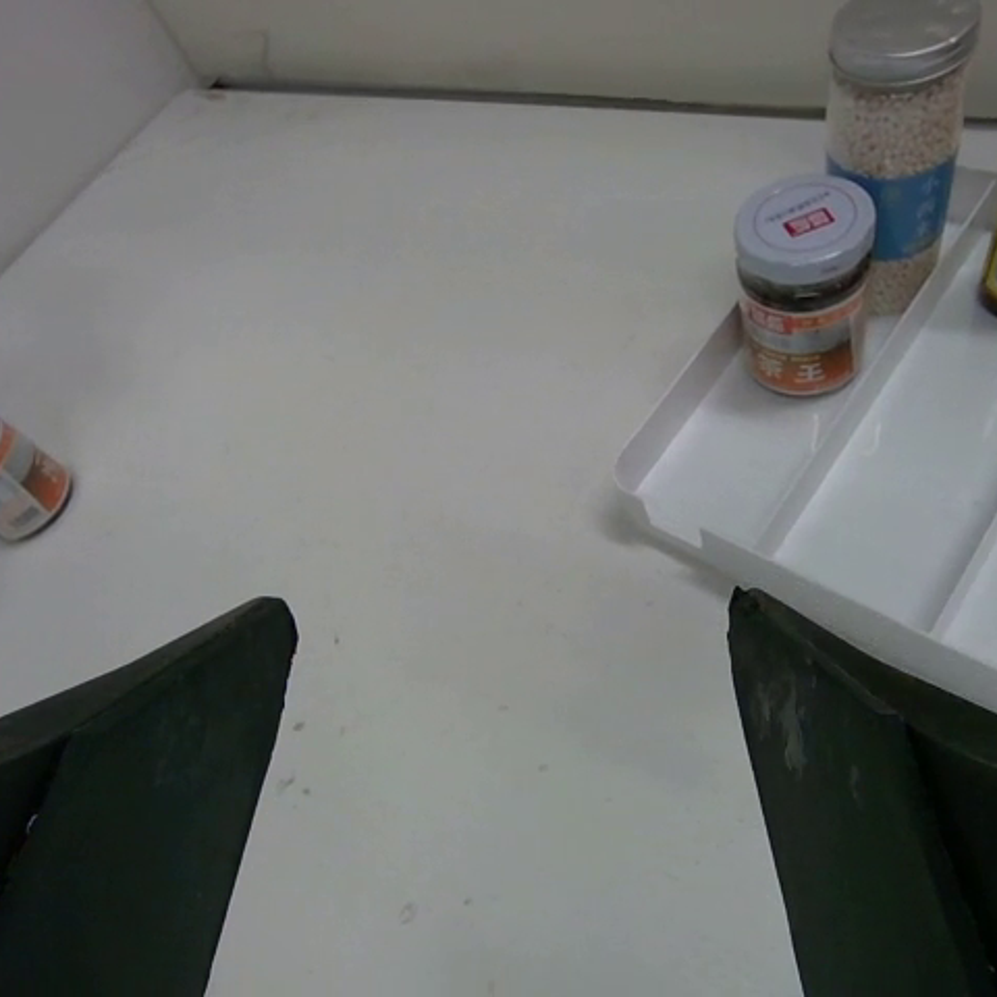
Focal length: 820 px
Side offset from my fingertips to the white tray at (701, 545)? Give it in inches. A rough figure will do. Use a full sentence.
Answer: The lateral move that lines the hand up with the white tray at (701, 545) is 3 inches to the right.
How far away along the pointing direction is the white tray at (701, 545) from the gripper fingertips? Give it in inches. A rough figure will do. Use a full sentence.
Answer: Ignoring sideways offset, the white tray at (701, 545) is ahead of the fingertips along the gripper's axis by 6 inches.
